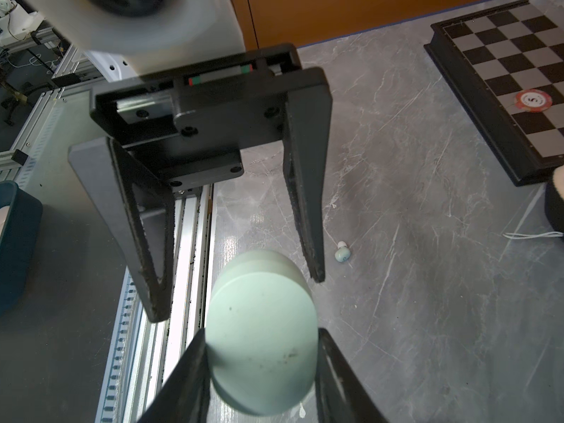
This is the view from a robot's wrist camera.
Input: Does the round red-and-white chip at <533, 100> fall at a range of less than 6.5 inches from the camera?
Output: No
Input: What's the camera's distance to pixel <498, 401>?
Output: 10.4 inches
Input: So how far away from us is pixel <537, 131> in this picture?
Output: 13.3 inches
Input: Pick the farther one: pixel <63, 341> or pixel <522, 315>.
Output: Pixel <63, 341>
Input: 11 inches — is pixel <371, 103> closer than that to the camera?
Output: No
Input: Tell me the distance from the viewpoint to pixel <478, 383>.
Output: 10.7 inches
